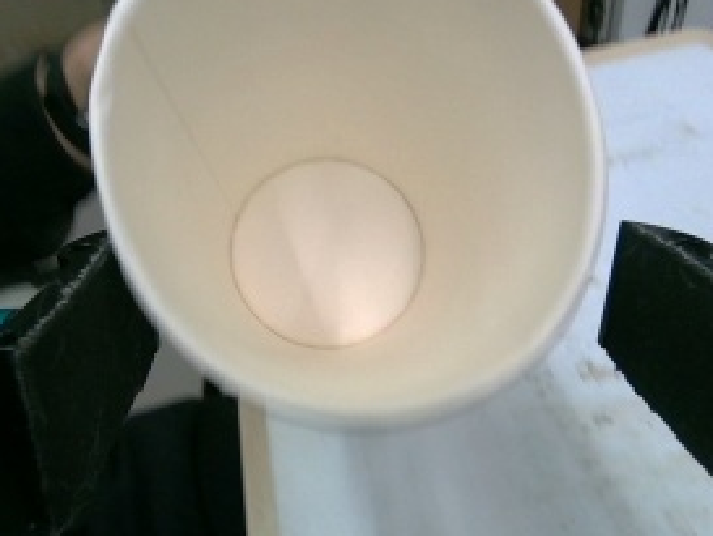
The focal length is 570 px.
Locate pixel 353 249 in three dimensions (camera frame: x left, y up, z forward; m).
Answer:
(0.001, 0.004, 0.133)

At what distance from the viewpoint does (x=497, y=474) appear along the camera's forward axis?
26.1cm

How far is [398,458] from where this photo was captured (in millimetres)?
275

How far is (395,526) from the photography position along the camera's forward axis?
24.7 centimetres

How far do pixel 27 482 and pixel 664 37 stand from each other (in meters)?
0.776

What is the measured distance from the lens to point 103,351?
0.082 metres

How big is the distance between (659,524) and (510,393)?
8.7cm

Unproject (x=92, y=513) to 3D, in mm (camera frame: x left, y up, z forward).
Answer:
(170, -158, 352)

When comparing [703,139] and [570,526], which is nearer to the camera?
[570,526]

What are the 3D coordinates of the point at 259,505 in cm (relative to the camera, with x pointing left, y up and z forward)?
(4.6, -11.3, 26.4)

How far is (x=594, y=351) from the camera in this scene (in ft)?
1.021

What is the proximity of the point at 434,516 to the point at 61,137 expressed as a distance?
257 mm

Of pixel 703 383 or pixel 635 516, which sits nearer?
pixel 703 383

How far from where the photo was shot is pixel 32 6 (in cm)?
191.9

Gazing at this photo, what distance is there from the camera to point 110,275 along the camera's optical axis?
0.279ft

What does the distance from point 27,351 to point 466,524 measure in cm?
22.3

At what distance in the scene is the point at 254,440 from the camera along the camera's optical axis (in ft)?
0.965

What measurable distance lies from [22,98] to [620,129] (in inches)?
18.14

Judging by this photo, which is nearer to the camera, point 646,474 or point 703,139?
point 646,474

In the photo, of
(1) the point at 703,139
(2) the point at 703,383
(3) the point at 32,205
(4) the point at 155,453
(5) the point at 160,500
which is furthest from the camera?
(1) the point at 703,139

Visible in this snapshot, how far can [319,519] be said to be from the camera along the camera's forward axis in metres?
0.255

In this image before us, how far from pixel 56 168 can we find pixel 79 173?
0.011 m

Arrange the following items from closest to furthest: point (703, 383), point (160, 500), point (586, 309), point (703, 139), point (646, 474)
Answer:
point (703, 383)
point (646, 474)
point (586, 309)
point (160, 500)
point (703, 139)
